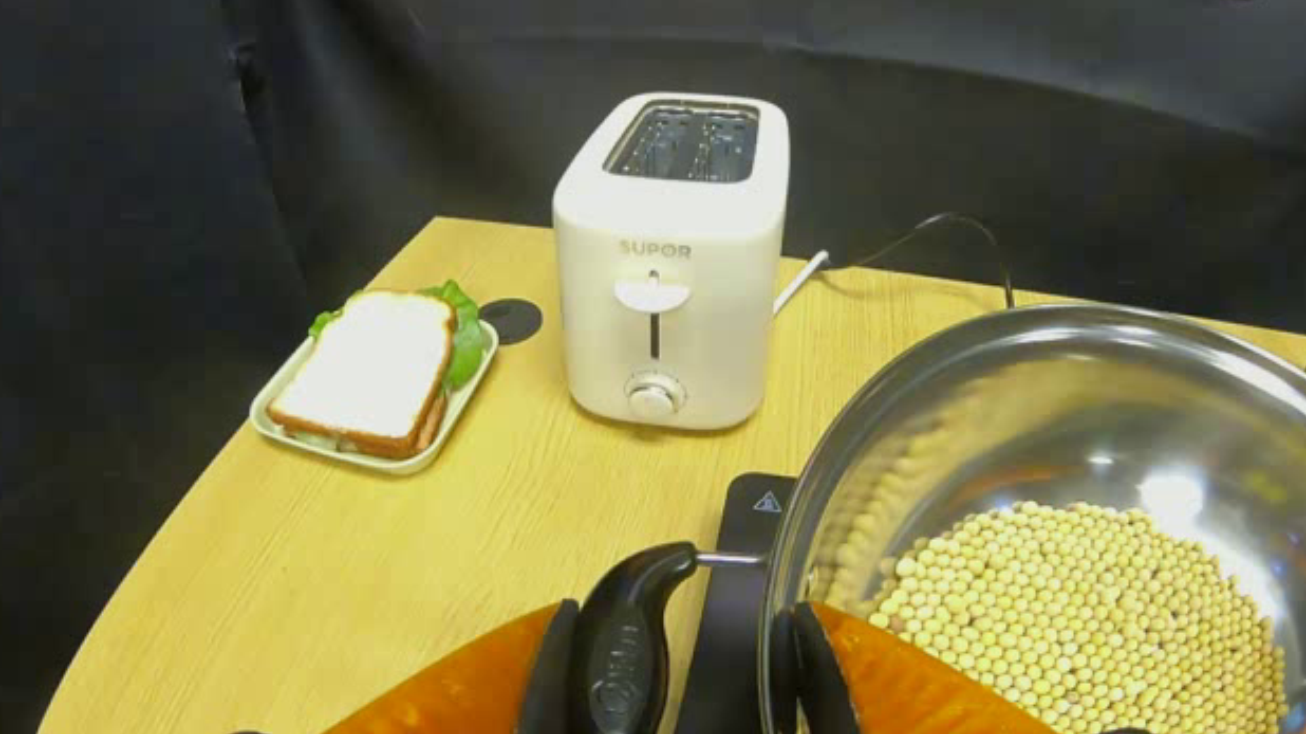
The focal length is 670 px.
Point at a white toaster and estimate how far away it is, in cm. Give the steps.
Position in the image: (670, 199)
Opposite edges: (557, 247), (776, 269)
Size in pixels = sqrt((776 - 557)^2 + (269 - 247)^2) = 220 px
Actual size ≈ 10.7 cm
Depth = focal length * actual size / size in pixels = 670 * 10.7 / 220 = 32.6 cm
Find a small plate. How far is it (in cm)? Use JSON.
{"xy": [303, 443], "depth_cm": 33.2}
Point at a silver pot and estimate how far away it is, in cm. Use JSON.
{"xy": [1074, 400], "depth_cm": 22.4}
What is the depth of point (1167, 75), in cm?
50.8
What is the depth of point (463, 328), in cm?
40.8
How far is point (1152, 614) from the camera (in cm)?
18.1
